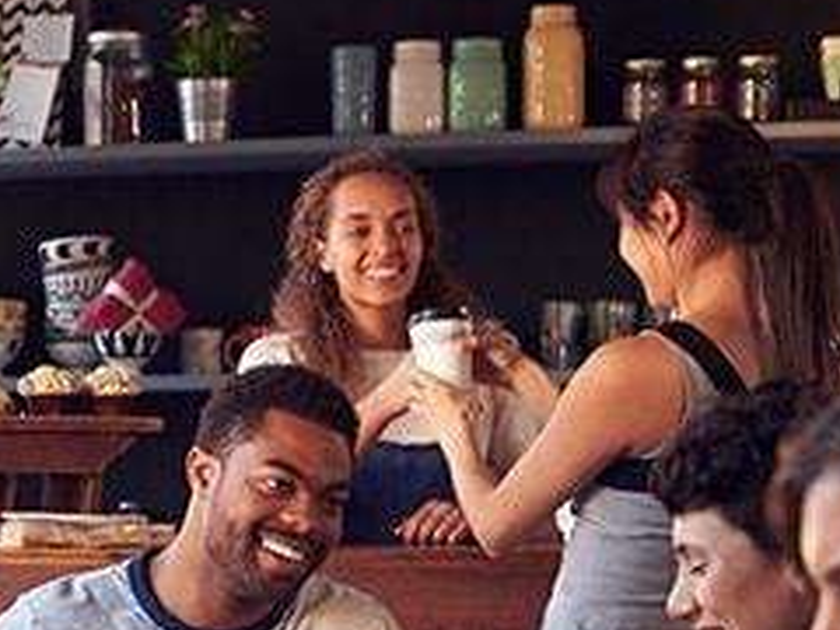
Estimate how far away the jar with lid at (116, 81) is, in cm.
640.6
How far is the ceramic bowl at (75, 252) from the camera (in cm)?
650.8
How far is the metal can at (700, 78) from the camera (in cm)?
614.1
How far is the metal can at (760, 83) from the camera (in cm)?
614.8
